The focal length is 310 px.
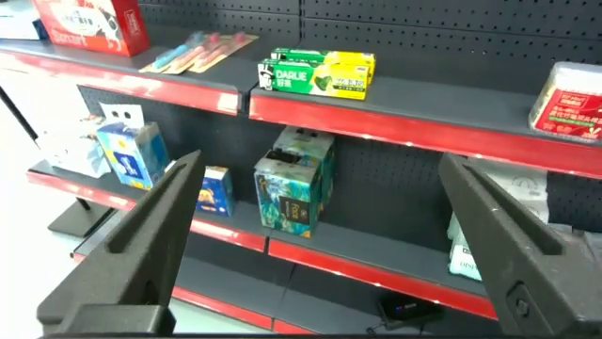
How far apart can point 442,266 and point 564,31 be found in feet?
1.75

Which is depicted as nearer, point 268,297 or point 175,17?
point 175,17

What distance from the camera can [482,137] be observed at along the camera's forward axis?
1.445 feet

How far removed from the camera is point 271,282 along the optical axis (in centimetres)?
106.1

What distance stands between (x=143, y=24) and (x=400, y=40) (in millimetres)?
551

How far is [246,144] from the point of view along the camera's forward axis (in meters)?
0.97

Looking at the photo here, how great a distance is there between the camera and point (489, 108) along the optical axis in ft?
1.58

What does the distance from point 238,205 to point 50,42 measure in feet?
1.90

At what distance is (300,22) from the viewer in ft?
2.31

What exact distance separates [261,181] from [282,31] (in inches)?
14.10

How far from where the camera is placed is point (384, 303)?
99.9cm

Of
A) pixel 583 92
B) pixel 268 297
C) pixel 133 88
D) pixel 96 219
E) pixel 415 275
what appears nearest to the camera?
pixel 583 92

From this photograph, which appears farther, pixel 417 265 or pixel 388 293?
pixel 388 293

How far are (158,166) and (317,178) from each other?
46.1cm

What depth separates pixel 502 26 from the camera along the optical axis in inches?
23.55

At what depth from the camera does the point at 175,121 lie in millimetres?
1010

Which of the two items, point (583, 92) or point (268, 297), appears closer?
point (583, 92)

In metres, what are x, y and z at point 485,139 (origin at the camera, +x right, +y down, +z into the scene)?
(0.261, -0.051, 0.440)

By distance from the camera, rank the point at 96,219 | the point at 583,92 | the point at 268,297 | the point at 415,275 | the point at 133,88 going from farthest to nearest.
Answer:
1. the point at 96,219
2. the point at 268,297
3. the point at 415,275
4. the point at 133,88
5. the point at 583,92

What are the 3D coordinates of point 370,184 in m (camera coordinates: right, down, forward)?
(0.201, 0.027, 0.930)

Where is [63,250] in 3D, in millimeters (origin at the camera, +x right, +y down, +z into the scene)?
(-999, 311, 1264)

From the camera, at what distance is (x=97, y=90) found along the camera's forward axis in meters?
1.08

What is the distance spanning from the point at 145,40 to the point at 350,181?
2.107 feet
